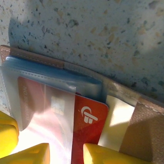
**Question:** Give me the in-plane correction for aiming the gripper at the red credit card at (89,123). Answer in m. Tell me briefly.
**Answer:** I'd say 0.012 m to the right and 0.023 m up.

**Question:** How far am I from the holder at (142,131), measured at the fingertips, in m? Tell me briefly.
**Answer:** My estimate: 0.046 m.

